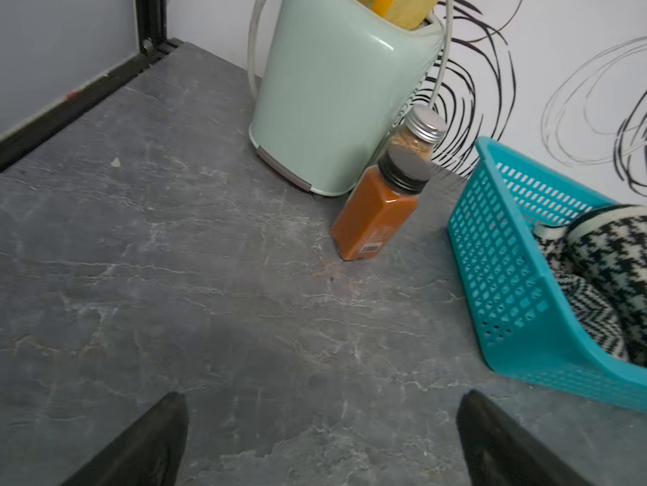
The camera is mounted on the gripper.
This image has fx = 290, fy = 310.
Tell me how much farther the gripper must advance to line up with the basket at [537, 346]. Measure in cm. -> approximately 10.2 centimetres
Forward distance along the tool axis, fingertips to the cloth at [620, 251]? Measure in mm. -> approximately 240 millimetres
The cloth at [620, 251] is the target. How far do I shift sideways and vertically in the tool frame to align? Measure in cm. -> right 36.1 centimetres, down 8.0 centimetres
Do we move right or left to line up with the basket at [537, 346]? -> right
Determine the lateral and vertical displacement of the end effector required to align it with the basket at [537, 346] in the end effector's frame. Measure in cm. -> right 16.8 centimetres, down 8.2 centimetres
